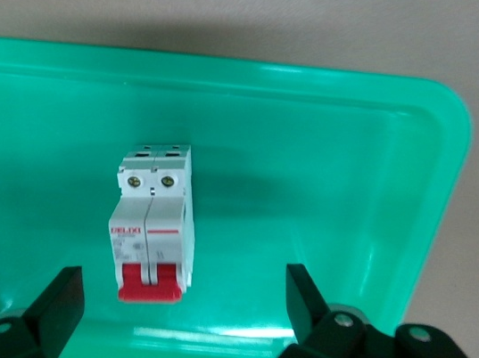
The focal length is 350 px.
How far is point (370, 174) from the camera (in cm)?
21.9
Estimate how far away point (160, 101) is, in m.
0.208
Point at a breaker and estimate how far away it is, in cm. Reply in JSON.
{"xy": [152, 224], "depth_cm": 16.5}
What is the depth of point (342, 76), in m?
0.175
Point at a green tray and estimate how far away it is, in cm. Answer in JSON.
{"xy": [348, 171], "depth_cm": 21.9}
